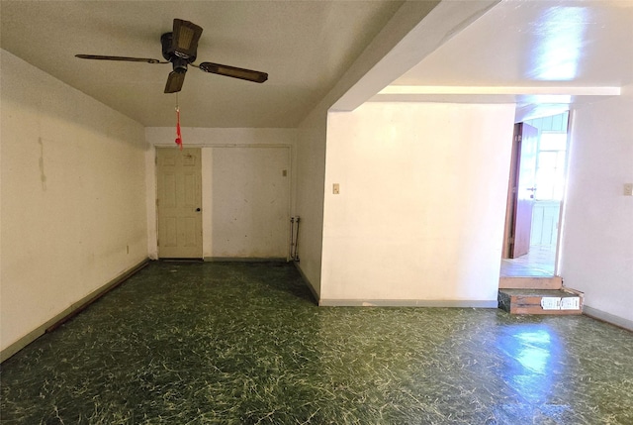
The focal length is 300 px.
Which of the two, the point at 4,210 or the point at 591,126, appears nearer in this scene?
the point at 4,210

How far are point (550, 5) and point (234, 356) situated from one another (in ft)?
10.2

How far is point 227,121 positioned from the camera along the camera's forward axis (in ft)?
15.5

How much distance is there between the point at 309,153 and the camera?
4273 millimetres

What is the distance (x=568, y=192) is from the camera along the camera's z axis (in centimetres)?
365

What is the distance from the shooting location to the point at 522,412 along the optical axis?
6.16 ft

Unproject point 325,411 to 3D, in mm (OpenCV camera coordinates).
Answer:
(58, 1236, 1847)

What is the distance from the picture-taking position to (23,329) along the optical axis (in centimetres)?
245

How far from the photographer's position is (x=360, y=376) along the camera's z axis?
2.20 meters

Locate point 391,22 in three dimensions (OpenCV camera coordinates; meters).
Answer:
(0.43, -1.09, 1.71)

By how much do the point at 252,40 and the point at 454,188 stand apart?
2.66 meters

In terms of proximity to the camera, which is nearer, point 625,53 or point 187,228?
point 625,53

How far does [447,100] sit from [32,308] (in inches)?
174

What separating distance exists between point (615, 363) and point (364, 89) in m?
3.08

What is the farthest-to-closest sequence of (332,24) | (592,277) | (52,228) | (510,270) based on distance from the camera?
(510,270) → (592,277) → (52,228) → (332,24)

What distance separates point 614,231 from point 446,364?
2.51m

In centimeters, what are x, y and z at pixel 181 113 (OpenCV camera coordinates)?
(-190, -139, 417)

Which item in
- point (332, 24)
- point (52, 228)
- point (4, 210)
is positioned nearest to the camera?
point (332, 24)

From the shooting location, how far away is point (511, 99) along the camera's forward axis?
3.18 meters

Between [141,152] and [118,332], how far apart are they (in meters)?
3.25

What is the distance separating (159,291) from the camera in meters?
3.80

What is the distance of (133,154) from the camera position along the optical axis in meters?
4.61

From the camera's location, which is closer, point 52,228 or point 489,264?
point 52,228
